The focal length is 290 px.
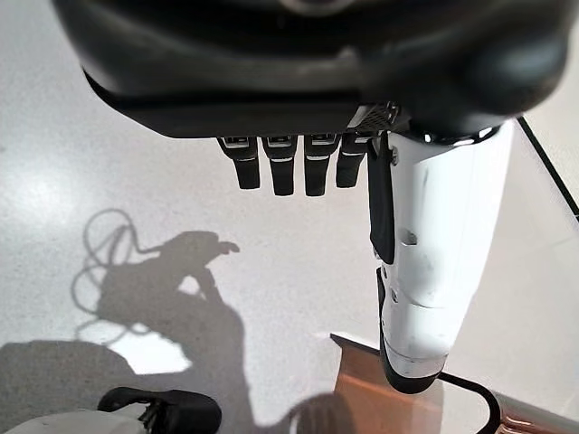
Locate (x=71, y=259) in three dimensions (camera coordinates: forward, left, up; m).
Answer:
(0.477, 0.370, -0.074)

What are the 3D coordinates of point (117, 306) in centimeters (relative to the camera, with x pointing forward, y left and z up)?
(48.0, 29.7, -15.1)

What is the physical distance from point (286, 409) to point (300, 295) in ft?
0.657

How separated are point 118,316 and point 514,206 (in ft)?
3.883

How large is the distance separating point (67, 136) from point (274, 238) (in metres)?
0.426

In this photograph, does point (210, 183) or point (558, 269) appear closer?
point (210, 183)

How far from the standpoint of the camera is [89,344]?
1.478ft

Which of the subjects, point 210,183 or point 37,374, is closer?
point 37,374

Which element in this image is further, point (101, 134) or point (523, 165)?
point (523, 165)

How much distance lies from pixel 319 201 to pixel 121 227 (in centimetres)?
40.6

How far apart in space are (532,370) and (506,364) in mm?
108

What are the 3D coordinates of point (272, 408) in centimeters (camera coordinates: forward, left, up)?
(52.1, 4.6, -34.5)

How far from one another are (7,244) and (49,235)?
0.053m

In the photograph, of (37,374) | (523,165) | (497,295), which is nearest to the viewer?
(37,374)

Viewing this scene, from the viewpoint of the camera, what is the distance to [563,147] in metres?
1.291

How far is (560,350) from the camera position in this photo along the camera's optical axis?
2.894ft

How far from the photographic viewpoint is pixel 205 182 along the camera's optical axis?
1.974ft

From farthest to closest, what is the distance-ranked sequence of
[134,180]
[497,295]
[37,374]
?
[497,295]
[134,180]
[37,374]

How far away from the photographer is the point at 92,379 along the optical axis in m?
0.438

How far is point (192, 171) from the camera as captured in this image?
598mm

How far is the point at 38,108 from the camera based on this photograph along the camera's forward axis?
527 mm

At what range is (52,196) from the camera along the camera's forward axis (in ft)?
1.623

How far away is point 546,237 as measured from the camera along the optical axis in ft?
3.418
